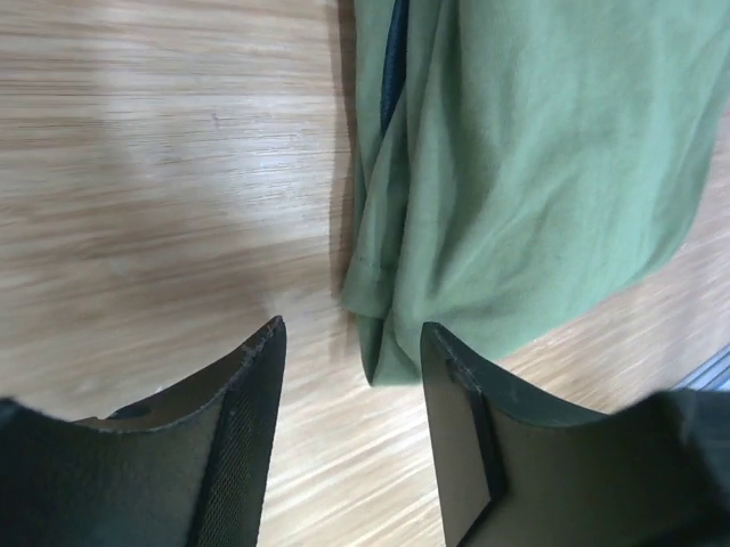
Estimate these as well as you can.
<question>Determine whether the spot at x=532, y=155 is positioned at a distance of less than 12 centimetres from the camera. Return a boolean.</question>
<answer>false</answer>
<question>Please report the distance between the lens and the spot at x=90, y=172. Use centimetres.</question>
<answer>approx. 11.0 centimetres</answer>
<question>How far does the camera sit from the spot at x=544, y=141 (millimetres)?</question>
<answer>approx. 179 millimetres</answer>
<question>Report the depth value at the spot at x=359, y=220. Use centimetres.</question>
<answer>approx. 16.1 centimetres</answer>
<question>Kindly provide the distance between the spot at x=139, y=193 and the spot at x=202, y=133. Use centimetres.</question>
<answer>approx. 2.3 centimetres</answer>
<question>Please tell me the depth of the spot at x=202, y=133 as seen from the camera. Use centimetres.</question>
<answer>approx. 12.2 centimetres</answer>
